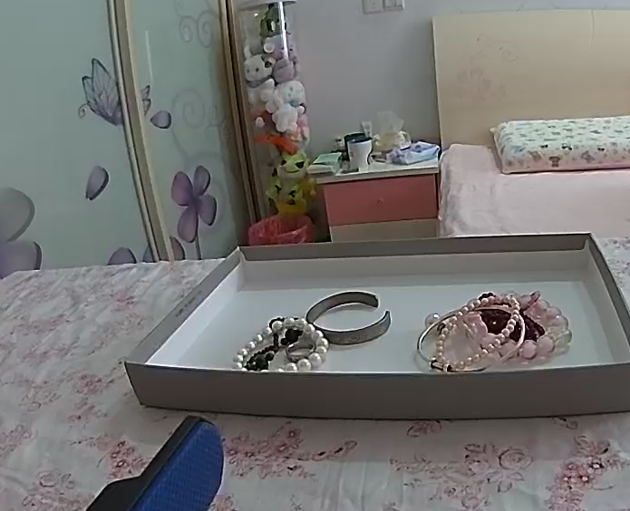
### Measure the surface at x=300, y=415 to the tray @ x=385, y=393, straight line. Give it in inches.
Roughly 2.3 in in a straight line.

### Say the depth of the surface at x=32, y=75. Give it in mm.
Close to 1241 mm.

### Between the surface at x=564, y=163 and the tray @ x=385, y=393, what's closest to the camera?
The tray @ x=385, y=393, it seems.

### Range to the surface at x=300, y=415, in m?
Approximately 0.330 m.

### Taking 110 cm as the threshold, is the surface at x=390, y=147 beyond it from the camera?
yes

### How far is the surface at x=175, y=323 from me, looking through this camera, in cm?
I'd estimate 42.8 cm.

